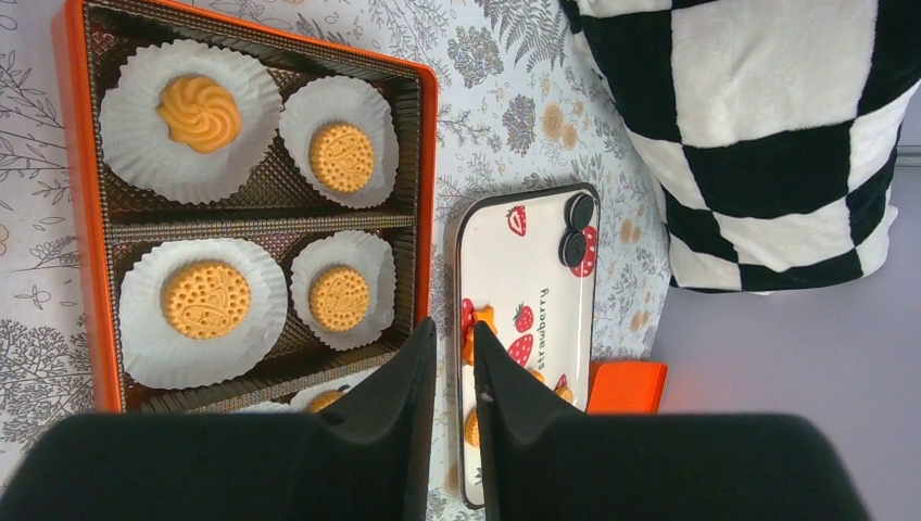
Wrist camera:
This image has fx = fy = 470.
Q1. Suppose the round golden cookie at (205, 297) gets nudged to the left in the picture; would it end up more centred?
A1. no

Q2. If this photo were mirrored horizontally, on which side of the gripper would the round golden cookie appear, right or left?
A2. right

